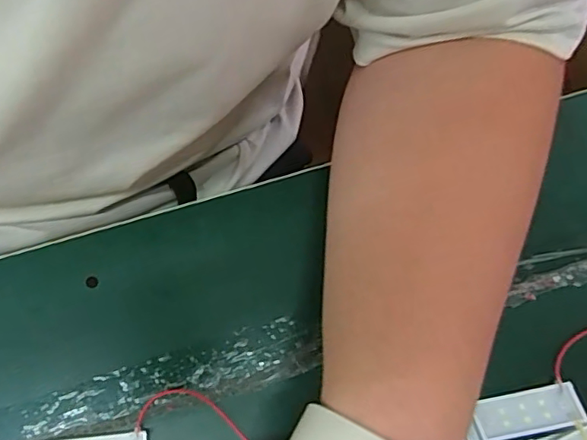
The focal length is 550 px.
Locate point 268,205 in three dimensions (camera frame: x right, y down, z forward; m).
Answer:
(-0.015, -0.007, 0.299)

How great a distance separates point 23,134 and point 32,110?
0.02 meters

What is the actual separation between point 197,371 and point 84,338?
0.06 metres

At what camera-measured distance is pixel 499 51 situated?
25.4 cm

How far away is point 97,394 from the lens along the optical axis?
0.854 feet

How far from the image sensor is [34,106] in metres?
0.21

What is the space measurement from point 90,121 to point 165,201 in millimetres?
113

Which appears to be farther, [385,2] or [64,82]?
[385,2]

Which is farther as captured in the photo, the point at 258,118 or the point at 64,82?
the point at 258,118

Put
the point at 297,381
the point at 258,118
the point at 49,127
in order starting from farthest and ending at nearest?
the point at 258,118 → the point at 297,381 → the point at 49,127

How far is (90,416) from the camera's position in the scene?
0.26 meters

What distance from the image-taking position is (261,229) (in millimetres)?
296

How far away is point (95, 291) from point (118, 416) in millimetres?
64

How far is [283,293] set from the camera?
28.9cm

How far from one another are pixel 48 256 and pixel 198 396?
10.7cm

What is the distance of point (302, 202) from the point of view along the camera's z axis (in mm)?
297

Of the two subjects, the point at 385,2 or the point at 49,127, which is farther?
the point at 385,2

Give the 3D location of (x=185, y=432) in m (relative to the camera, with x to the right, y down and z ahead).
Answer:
(-0.054, 0.106, 0.264)

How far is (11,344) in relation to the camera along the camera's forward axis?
261mm

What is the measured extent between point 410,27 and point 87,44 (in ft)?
0.47

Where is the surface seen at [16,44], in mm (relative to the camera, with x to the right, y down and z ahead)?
(-97, -61, 186)

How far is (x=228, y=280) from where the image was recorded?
28.9cm

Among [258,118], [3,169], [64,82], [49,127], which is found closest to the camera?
[64,82]
